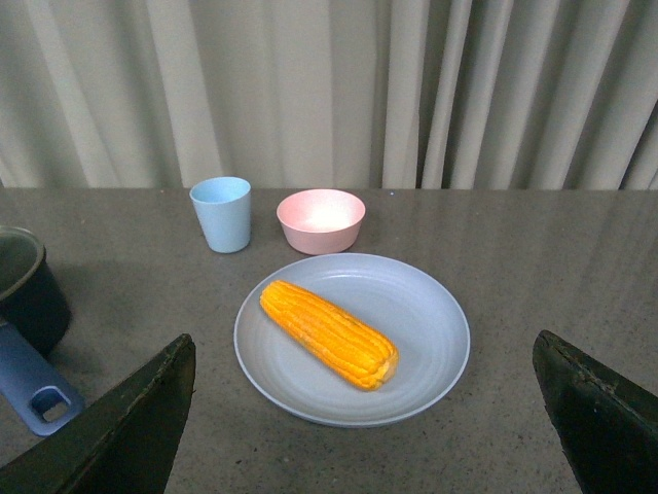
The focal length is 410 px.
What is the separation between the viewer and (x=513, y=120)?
0.652m

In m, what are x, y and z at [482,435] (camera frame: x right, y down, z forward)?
(0.125, 0.150, 0.333)

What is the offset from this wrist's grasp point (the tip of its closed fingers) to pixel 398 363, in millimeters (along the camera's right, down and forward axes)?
(58, 84, 288)

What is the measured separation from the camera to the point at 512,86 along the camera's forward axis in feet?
2.043

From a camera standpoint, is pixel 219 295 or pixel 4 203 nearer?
pixel 219 295

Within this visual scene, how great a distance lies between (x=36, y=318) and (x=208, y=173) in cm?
39.7

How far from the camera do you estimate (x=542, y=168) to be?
71.4cm

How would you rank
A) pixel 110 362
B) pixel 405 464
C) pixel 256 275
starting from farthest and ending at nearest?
pixel 256 275 > pixel 110 362 > pixel 405 464

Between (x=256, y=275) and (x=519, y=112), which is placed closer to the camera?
(x=256, y=275)

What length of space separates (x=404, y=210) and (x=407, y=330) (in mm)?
287

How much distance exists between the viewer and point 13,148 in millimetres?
714

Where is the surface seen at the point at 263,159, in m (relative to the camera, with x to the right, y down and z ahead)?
(-0.117, -0.165, 0.728)

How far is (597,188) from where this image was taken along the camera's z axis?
0.714m

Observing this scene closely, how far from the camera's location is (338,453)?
321mm

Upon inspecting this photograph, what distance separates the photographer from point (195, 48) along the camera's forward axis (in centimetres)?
60.5

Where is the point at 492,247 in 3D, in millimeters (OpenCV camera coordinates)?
(229, -6, 572)

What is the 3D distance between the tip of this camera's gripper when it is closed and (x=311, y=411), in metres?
0.268

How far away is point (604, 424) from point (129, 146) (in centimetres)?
77.4

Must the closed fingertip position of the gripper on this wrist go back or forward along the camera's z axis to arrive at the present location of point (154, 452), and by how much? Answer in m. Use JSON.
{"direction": "back", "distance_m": 0.021}

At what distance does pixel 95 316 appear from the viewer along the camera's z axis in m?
0.457

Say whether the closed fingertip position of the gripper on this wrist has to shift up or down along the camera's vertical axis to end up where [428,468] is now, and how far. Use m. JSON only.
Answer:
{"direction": "down", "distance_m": 0.143}

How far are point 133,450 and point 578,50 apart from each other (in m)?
0.740

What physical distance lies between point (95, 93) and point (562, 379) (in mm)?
755

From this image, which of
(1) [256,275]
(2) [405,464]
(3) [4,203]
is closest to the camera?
(2) [405,464]

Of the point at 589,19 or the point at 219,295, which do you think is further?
the point at 589,19

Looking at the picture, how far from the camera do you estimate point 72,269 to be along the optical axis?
535mm
